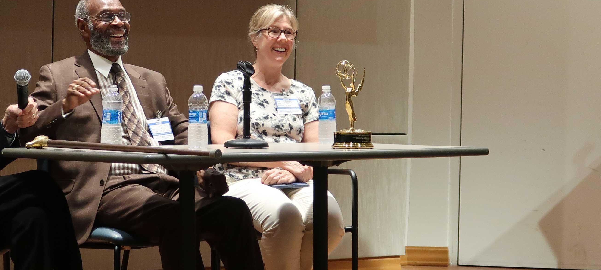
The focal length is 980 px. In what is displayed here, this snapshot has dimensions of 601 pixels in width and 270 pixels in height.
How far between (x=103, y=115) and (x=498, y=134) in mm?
2993

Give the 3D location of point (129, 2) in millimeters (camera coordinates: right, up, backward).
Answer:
(-743, 580, -4293)

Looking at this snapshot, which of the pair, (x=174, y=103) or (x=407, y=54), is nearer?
(x=174, y=103)

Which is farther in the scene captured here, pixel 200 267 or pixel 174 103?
pixel 174 103

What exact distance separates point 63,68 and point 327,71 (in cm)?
183

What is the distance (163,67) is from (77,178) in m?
1.40

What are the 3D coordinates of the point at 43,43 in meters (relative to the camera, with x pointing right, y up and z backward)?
(-1.07, 0.38, -4.10)

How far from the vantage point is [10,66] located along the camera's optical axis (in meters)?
4.03

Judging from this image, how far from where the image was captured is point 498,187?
5.41 metres

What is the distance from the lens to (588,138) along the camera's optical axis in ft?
17.4

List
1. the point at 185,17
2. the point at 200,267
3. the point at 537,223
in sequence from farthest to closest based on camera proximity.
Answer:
the point at 537,223 → the point at 185,17 → the point at 200,267

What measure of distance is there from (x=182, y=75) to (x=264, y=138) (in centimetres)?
92

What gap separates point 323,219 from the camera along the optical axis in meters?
3.07

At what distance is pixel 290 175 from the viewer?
3.53 meters

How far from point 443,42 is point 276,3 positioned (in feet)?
3.60

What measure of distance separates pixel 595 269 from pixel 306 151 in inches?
127

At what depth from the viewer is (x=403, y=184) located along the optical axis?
16.5 ft

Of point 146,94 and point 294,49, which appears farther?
point 294,49

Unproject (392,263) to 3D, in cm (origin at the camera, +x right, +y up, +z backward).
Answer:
(48, -67, -504)

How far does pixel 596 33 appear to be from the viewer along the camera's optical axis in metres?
5.27

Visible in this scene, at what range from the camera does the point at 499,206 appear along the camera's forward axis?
541cm

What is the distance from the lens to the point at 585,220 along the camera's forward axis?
17.4ft

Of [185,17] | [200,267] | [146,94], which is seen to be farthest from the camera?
[185,17]
